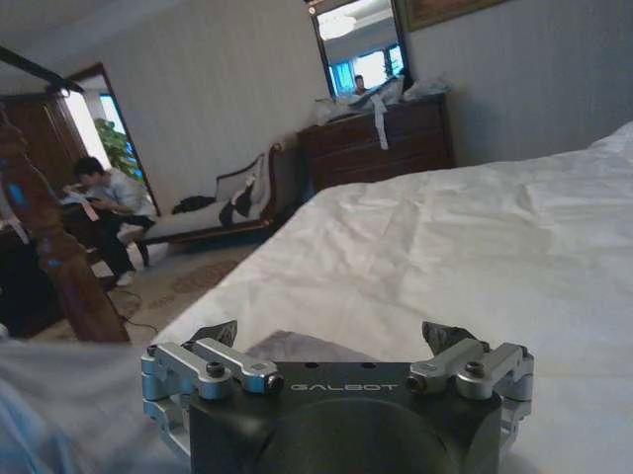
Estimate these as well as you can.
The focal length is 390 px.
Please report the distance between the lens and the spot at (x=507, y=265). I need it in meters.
0.68
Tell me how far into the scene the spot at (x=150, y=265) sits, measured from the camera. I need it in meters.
3.96
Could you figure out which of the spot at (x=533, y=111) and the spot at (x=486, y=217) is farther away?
spot at (x=533, y=111)
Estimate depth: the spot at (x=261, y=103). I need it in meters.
3.72
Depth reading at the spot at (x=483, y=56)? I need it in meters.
3.00
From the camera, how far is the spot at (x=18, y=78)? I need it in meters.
4.26
